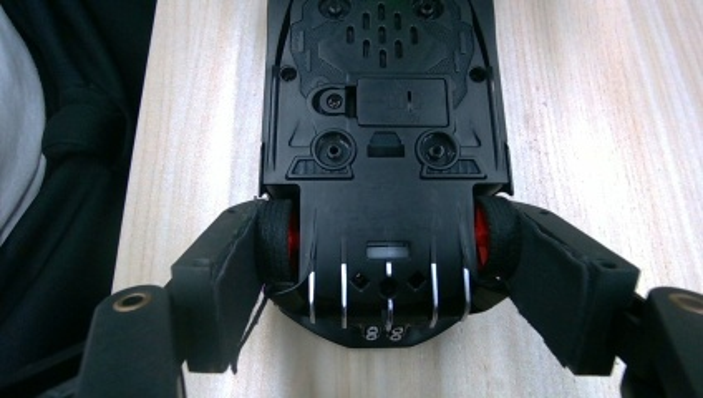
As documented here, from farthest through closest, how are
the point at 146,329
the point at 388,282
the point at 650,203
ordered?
the point at 650,203 > the point at 388,282 > the point at 146,329

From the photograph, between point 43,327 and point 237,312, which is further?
point 43,327

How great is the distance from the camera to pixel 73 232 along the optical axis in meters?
0.170

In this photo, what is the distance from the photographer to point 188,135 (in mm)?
135

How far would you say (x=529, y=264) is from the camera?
0.254 feet

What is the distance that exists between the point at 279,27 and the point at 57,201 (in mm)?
152

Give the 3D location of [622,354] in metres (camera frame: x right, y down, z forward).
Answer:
(0.047, 0.027, 0.062)

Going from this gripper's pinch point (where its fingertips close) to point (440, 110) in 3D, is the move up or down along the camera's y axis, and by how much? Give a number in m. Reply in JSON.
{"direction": "up", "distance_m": 0.027}

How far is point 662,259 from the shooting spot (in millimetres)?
121

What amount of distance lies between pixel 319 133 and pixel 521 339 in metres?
0.092

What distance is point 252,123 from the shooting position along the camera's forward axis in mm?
135

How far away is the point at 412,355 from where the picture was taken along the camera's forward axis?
0.114 meters

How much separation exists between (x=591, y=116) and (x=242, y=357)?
0.493 ft

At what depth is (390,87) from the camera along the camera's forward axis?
87mm

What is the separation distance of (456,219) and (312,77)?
48mm

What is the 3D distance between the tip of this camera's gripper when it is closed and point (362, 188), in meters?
0.033

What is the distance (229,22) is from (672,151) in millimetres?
176

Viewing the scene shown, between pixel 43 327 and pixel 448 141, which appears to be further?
pixel 43 327

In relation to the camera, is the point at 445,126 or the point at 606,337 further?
the point at 445,126

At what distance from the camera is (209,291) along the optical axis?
0.061 meters

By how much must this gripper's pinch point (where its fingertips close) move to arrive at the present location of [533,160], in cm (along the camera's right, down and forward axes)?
(5.7, -2.1, 1.8)

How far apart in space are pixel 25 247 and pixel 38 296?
0.024 m

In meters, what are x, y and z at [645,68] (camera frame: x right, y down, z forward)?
(0.115, -0.050, 0.139)

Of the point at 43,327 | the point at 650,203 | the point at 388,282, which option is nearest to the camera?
the point at 388,282

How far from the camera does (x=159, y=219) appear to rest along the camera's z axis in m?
0.127

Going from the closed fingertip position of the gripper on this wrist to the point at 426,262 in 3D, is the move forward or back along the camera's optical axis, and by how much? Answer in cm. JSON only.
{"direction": "back", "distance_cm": 3.4}

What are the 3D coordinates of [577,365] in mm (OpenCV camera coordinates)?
(42, 31, 66)
